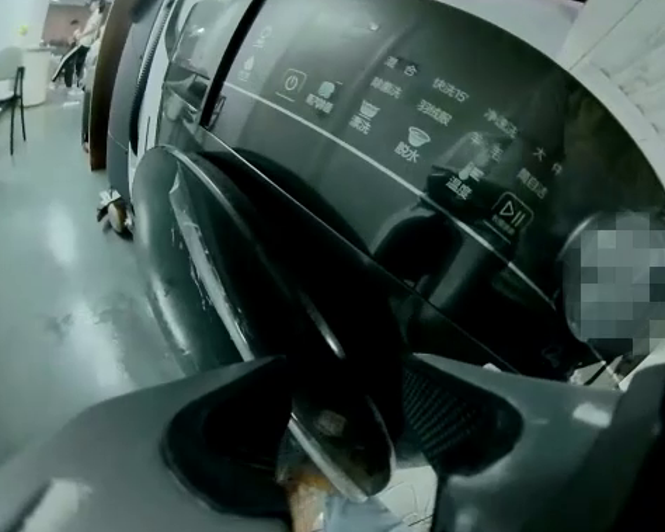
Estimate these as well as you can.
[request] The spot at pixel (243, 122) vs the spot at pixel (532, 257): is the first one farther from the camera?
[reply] Yes.
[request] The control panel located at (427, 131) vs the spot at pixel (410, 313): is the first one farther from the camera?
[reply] No.
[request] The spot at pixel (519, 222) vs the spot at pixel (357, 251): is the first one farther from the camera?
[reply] No.
